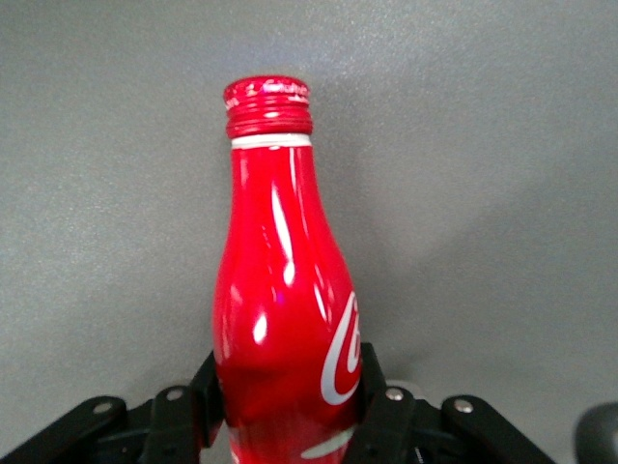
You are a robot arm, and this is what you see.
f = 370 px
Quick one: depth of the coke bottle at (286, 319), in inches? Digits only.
4.3
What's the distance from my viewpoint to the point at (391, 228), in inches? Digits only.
5.9
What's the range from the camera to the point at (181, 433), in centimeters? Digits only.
8.3
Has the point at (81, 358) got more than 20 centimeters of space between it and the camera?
Nope.
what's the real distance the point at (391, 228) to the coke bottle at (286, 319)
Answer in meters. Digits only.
0.063
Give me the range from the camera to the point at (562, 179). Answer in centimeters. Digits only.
14.9
